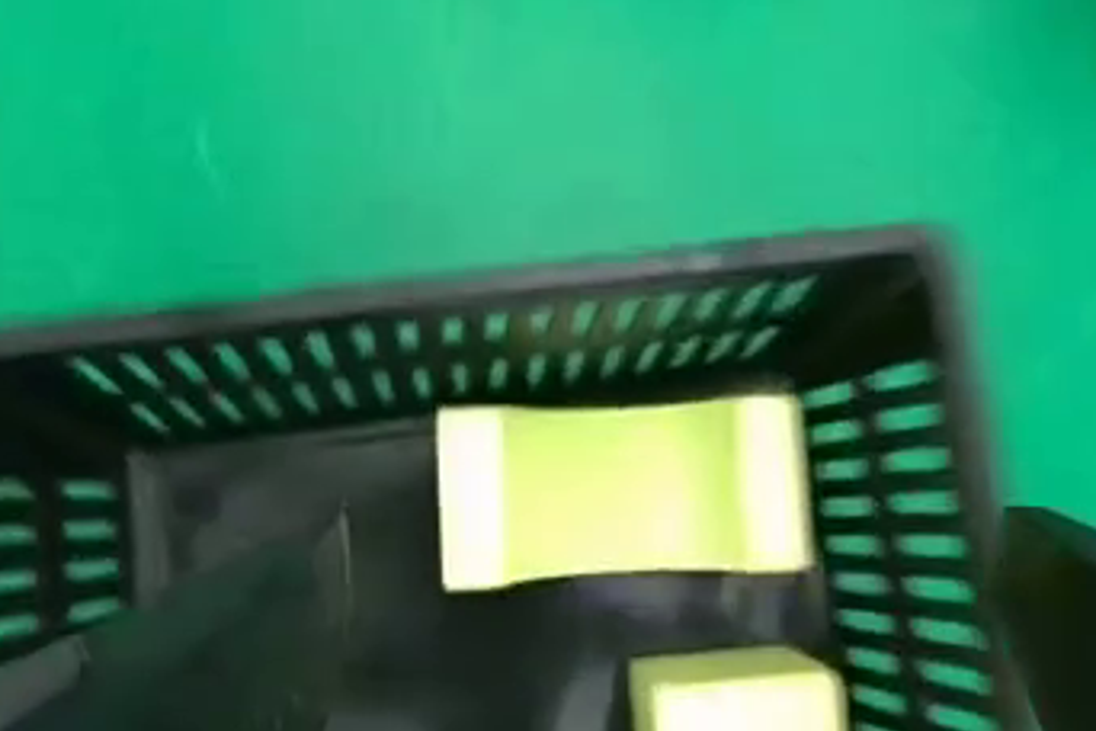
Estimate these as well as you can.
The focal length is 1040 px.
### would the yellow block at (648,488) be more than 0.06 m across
No.

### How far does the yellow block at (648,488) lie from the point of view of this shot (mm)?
169 mm.

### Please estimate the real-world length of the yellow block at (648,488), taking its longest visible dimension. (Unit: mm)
57 mm.

